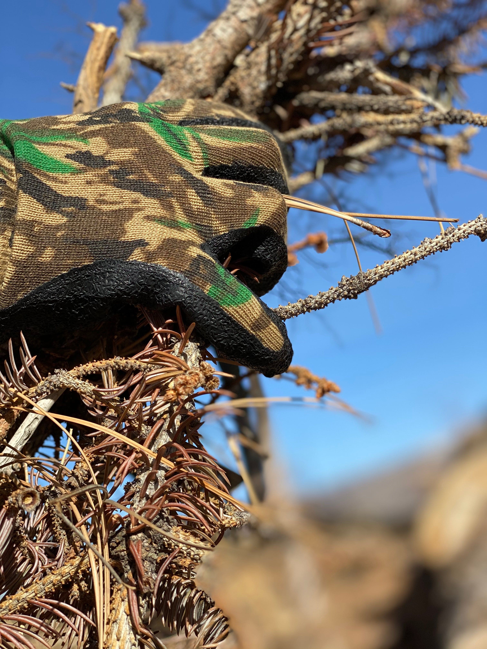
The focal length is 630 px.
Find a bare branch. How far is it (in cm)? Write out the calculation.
Location: (357, 102)
Edges: (293, 99), (422, 106)
Size in pixels = sqrt((422 - 293)^2 + (106 - 99)^2) = 129 px
Real size ≈ 7.9 cm
Distance from the camera = focal length * real size / size in pixels = 630 * 7.9 / 129 = 38.6 cm
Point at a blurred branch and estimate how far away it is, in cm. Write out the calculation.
Location: (93, 68)
Edges: (78, 114), (105, 26)
Size in pixels = sqrt((105 - 78)^2 + (114 - 26)^2) = 92 px
Real size ≈ 5.6 cm
Distance from the camera = focal length * real size / size in pixels = 630 * 5.6 / 92 = 38.3 cm
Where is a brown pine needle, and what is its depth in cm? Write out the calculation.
Location: (334, 213)
Edges: (284, 196), (390, 234)
Size in pixels = sqrt((390 - 284)^2 + (234 - 196)^2) = 113 px
Real size ≈ 4.4 cm
Distance from the camera = focal length * real size / size in pixels = 630 * 4.4 / 113 = 24.5 cm
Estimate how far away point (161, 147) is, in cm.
23.7
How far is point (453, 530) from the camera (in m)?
0.37
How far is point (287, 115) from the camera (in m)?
0.41
